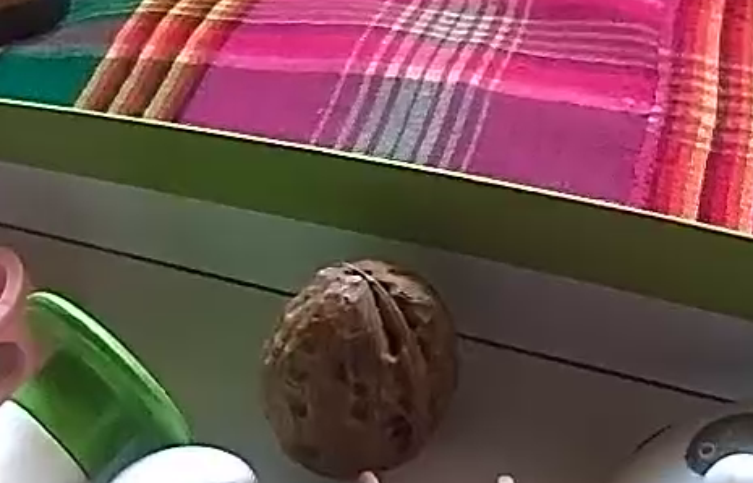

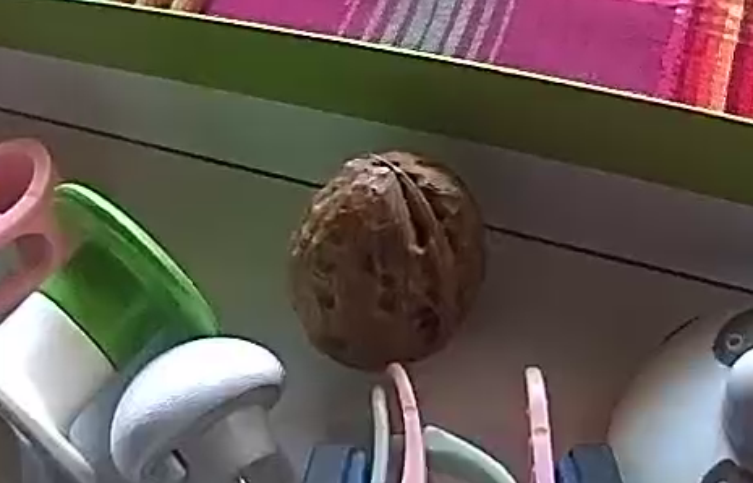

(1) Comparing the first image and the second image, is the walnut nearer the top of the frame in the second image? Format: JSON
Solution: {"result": "yes"}
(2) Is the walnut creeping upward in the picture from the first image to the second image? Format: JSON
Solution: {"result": "yes"}
